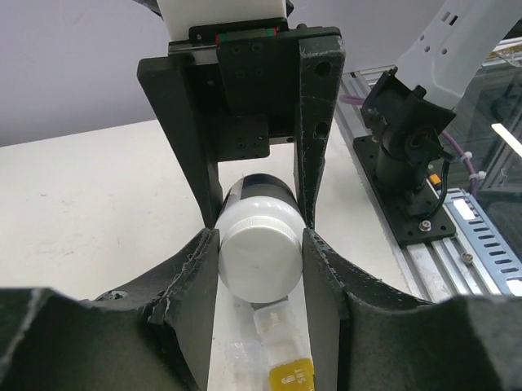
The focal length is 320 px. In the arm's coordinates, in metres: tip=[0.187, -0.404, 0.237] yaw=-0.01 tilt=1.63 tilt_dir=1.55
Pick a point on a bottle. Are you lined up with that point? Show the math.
Bottle: pixel (259, 224)
Where the gripper would land if lowered vertically: (261, 237)
Error right in the image ~ 0.001 m
Error up in the image ~ -0.001 m
Image right, in the arm's axes = (cos(yaw), sin(yaw)) = (cos(-0.01), sin(-0.01)) = (1.000, -0.010)
Image up, in the arm's axes = (-sin(yaw), cos(yaw)) = (0.010, 1.000)
Move = error right * image right + error up * image up = 0.001 * (1.000, -0.010) + (-0.001) * (0.010, 1.000) = (0.001, -0.001) m
Target = tip + move = (0.187, -0.404) + (0.001, -0.001) = (0.188, -0.405) m
Length of the move = sqrt(0.001**2 + (-0.001)**2) = 0.001 m
Lined up (within 0.02 m)? 0.001 < 0.02, so yes
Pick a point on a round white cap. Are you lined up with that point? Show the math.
Round white cap: pixel (259, 252)
Where the gripper would land if lowered vertically: (261, 237)
Error right in the image ~ -0.001 m
Error up in the image ~ -0.009 m
Image right, in the arm's axes = (cos(yaw), sin(yaw)) = (cos(-0.01), sin(-0.01)) = (1.000, -0.010)
Image up, in the arm's axes = (-sin(yaw), cos(yaw)) = (0.010, 1.000)
Move = error right * image right + error up * image up = -0.001 * (1.000, -0.010) + (-0.009) * (0.010, 1.000) = (-0.001, -0.009) m
Target = tip + move = (0.187, -0.404) + (-0.001, -0.009) = (0.186, -0.413) m
Length of the move = sqrt((-0.001)**2 + (-0.009)**2) = 0.009 m
Lined up (within 0.02 m)? 0.009 < 0.02, so yes
